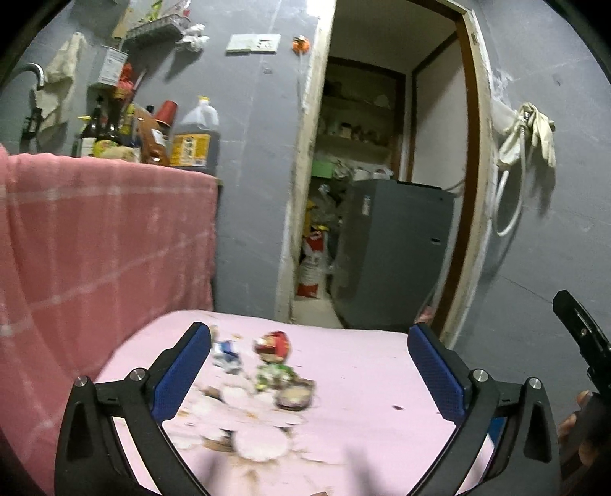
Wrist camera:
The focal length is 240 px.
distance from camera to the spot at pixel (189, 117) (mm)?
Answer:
519
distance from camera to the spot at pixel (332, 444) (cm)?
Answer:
16.1
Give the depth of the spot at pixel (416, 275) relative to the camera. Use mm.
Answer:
1143
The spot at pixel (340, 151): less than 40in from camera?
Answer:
No.
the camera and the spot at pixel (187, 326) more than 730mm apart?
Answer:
No.
